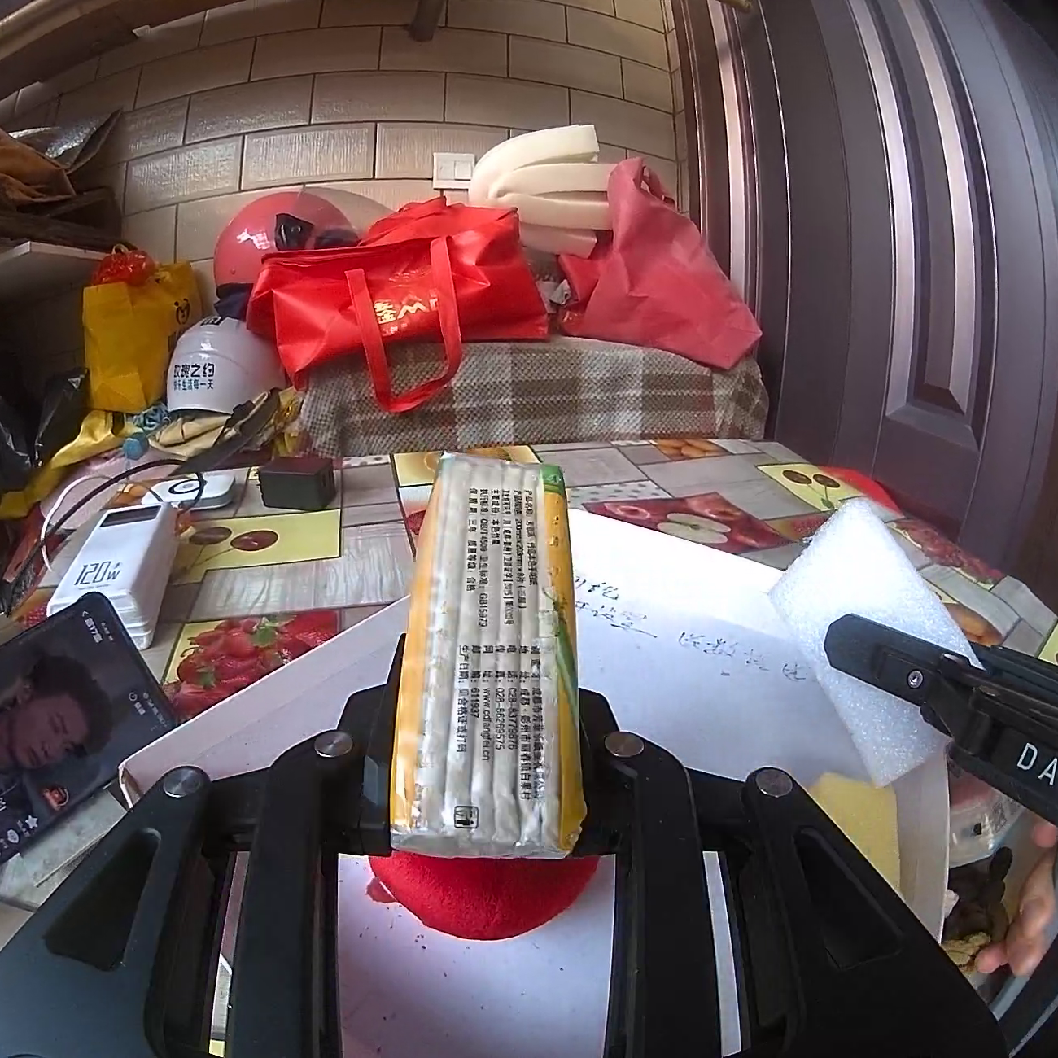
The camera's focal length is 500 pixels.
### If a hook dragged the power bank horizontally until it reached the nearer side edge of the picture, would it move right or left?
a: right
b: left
b

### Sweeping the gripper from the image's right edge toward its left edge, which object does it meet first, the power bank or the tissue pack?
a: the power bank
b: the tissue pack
b

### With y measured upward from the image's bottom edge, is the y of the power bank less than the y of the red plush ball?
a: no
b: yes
a

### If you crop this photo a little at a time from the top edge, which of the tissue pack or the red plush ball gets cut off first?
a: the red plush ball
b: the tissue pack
b

